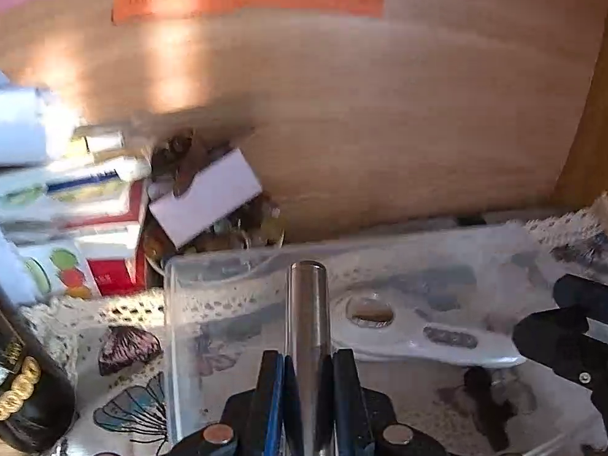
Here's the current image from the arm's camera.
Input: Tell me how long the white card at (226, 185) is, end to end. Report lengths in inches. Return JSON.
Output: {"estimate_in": 3}
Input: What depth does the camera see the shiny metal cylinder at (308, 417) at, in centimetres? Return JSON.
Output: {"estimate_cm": 11}
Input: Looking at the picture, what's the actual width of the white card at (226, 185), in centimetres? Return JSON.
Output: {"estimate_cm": 3}
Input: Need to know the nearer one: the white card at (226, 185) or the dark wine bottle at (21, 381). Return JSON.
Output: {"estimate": "dark wine bottle"}
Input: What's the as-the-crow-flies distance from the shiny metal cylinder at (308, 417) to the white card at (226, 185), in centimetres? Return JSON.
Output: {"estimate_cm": 17}
